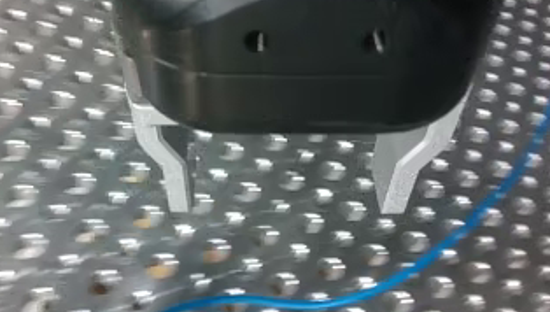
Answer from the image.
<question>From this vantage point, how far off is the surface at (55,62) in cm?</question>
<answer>22.1 centimeters</answer>
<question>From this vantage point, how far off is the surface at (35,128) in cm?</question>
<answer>20.1 centimeters</answer>
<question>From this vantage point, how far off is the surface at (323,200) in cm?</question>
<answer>21.7 centimeters</answer>
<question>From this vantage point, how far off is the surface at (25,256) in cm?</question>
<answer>17.3 centimeters</answer>
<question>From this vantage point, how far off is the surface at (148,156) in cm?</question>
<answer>20.6 centimeters</answer>
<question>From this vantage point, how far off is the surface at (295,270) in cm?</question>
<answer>19.6 centimeters</answer>
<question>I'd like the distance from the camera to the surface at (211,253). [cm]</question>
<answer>19.1 centimeters</answer>
